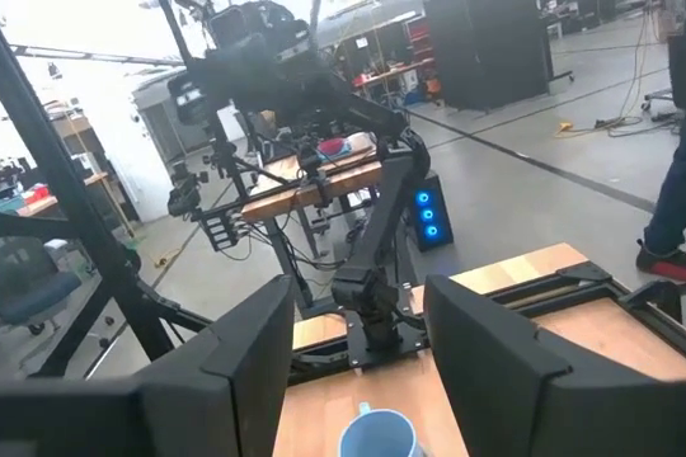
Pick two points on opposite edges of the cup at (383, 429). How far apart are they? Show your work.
True span ≈ 8.0 cm
Endpoints: (343, 429), (414, 429)
Apparent span = 414 − 343 = 71 px
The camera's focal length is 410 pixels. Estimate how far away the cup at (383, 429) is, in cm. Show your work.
Distance from the camera = focal length × true span / apparent span = 410 × 8.0 / 71 = 46.2 cm
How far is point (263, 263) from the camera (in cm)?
324.4
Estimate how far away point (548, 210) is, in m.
2.714
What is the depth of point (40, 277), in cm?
279.9
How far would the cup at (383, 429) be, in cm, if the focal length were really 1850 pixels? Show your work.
Distance from the camera = focal length × true span / apparent span = 1850 × 8.0 / 71 = 208.5 cm
